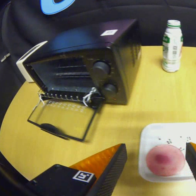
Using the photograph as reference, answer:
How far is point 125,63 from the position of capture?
275 millimetres

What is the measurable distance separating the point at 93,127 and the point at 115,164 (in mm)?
227

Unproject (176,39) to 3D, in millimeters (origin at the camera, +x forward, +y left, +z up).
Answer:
(276, -202, 199)

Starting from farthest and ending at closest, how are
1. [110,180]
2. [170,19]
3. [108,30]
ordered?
[170,19] → [108,30] → [110,180]

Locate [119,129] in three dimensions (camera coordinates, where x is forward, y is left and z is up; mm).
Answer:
(298, -48, -87)

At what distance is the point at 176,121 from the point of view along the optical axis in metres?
0.25

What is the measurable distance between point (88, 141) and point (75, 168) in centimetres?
21.8

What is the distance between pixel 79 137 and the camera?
1.055 feet

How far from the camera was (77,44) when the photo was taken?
256mm

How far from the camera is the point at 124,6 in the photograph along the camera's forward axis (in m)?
0.49

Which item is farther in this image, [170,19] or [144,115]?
[170,19]

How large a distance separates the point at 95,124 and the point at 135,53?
25.5cm

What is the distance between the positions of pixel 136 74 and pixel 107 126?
0.674 feet

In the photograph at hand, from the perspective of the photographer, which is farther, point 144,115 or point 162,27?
point 162,27

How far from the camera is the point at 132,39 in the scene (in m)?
0.30

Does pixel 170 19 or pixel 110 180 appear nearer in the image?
pixel 110 180

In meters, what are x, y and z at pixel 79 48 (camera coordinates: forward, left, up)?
(0.236, 0.046, 0.106)

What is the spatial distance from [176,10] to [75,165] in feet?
2.48

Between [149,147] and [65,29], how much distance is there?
811 mm

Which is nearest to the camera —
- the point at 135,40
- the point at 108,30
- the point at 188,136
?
the point at 188,136

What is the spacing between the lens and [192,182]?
14.6 cm

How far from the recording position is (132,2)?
463 millimetres

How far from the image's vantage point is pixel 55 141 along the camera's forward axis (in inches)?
13.33
